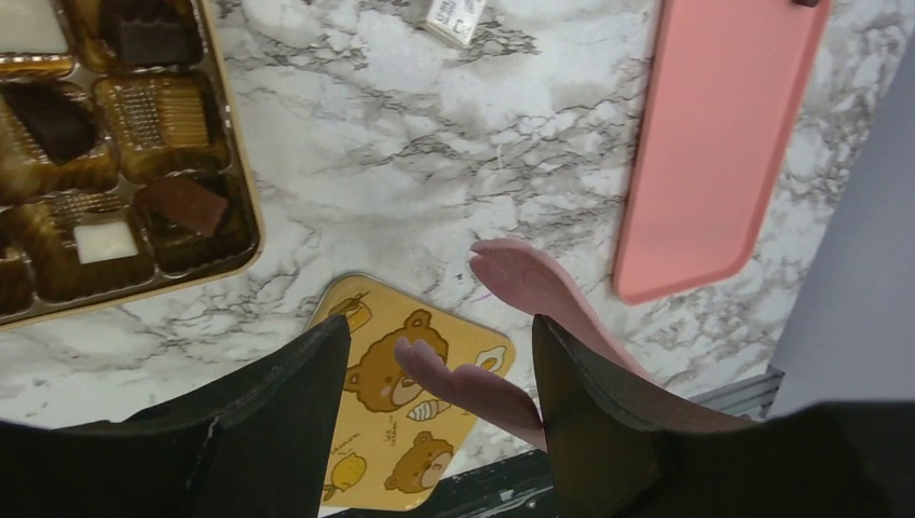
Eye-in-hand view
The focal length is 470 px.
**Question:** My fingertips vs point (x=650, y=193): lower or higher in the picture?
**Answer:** Lower

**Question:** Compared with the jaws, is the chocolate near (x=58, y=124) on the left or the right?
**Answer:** Left

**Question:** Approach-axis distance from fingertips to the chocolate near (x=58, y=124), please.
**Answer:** 0.085 metres

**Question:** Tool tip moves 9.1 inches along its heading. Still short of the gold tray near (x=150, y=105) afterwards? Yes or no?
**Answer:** No

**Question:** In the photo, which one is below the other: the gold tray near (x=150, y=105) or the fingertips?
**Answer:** The fingertips

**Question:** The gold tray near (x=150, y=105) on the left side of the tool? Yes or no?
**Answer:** Yes

